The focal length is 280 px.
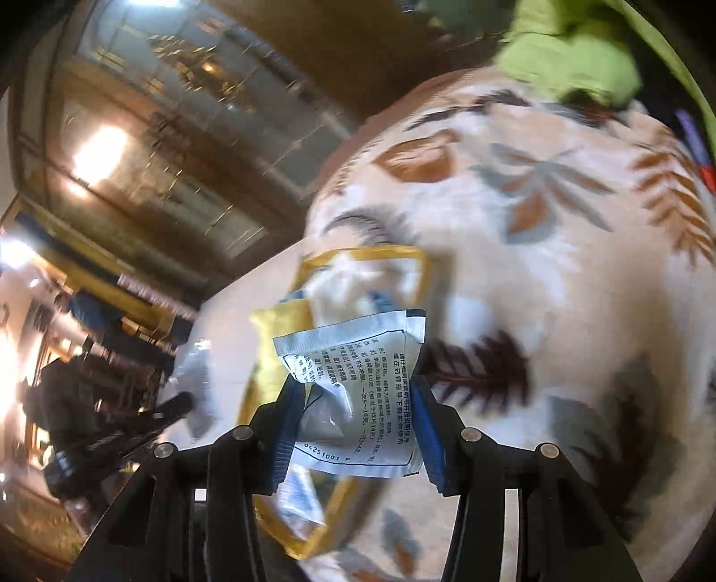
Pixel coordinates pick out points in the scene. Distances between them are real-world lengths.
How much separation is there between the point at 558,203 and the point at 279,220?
1368 mm

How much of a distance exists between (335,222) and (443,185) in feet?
0.586

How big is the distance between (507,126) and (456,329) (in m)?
0.273

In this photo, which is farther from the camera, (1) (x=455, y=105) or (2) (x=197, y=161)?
(2) (x=197, y=161)

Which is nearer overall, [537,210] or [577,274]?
[577,274]

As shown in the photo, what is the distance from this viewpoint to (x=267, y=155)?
1015mm

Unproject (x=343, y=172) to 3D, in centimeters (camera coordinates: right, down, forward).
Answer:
(-1.9, -24.4, 45.4)

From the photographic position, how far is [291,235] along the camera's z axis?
146.5 cm

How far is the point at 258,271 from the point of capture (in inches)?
66.06

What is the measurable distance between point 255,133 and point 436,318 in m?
1.098

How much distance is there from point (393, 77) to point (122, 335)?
3047 millimetres

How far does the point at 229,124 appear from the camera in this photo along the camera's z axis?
0.862 metres

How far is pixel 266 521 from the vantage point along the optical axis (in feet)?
0.688

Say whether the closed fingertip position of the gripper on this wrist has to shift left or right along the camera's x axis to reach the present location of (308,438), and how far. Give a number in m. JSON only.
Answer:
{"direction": "left", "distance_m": 0.019}

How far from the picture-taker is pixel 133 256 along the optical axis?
1803mm

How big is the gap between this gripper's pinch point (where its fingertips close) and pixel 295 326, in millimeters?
90

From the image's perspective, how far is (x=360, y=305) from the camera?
22.6 cm

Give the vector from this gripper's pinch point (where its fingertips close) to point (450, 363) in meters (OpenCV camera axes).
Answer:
(0.076, 0.007, 0.078)

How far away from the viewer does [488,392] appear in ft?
0.578

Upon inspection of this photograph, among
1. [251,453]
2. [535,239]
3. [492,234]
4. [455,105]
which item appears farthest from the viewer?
[455,105]

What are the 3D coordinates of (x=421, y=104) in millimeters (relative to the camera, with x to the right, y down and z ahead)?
(122, -369, 389)

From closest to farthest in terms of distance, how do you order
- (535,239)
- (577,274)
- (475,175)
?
(577,274), (535,239), (475,175)

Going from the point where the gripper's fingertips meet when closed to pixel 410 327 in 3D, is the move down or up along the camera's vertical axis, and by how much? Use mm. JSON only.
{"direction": "up", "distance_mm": 29}

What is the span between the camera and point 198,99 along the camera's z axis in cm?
72.8

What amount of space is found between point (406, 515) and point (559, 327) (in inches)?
7.28

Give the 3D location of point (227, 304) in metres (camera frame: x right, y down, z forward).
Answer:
(-0.907, -0.026, 1.834)

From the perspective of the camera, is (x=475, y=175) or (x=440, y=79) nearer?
(x=475, y=175)
